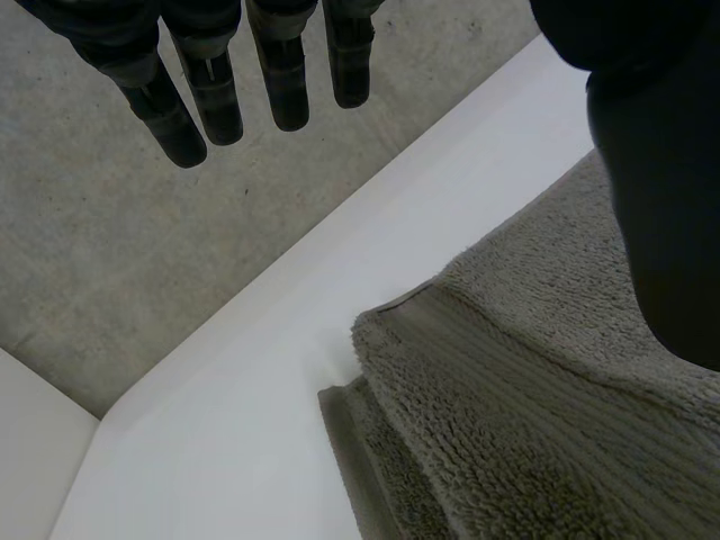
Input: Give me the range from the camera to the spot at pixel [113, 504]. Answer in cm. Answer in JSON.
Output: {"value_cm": 35.7}
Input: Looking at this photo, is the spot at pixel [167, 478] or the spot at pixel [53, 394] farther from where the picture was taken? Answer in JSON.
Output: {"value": "spot at pixel [53, 394]"}
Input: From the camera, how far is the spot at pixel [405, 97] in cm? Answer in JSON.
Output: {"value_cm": 65.4}
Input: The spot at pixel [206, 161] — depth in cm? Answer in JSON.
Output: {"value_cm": 58.5}
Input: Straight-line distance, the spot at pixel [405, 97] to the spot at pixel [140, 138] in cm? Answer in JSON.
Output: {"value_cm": 37.1}
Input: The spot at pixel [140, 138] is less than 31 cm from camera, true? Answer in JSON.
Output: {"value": false}
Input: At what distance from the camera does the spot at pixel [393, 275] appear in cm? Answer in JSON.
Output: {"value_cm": 34.1}
